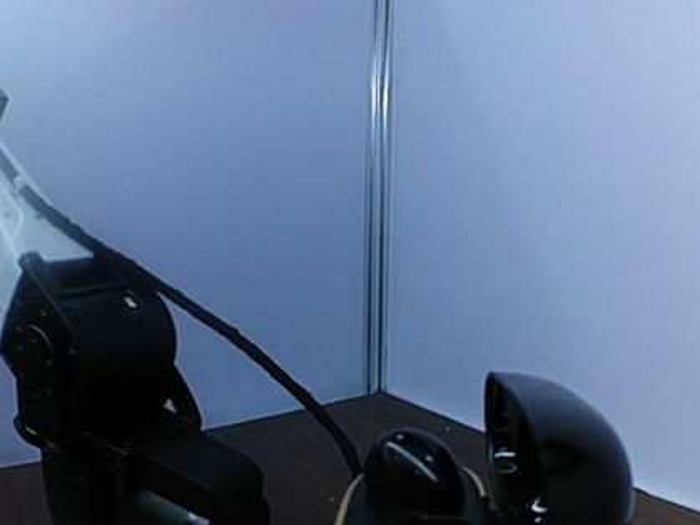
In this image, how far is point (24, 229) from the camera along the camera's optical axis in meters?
0.257

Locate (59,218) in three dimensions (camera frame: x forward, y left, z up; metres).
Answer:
(0.283, 0.159, 0.026)

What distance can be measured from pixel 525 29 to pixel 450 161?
0.242 meters

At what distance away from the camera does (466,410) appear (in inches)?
33.95

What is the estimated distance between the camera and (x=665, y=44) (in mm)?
574

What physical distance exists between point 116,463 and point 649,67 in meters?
0.677

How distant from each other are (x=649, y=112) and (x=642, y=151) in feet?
0.160

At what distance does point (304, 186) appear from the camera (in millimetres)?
941

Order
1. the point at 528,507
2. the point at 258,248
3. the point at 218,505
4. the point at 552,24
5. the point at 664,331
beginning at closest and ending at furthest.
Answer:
the point at 528,507
the point at 218,505
the point at 664,331
the point at 552,24
the point at 258,248

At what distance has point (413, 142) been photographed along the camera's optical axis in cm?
95.4

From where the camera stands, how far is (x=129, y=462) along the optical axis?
0.233m

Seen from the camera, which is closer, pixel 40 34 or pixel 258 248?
pixel 40 34

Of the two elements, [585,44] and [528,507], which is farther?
[585,44]

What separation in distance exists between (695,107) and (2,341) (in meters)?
0.679

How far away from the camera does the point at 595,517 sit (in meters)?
0.063

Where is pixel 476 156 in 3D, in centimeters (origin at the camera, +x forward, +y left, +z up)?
(83.4, -18.9, 16.2)

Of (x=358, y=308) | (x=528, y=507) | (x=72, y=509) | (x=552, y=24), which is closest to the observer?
(x=528, y=507)

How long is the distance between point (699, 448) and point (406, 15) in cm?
83.3

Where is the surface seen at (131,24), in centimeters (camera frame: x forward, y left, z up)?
(74.1, 32.2, 34.8)

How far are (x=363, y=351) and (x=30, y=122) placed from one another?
69.0 centimetres

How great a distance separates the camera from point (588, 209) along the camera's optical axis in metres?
0.680

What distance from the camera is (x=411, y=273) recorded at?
0.964 meters

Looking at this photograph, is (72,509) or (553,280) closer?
(72,509)
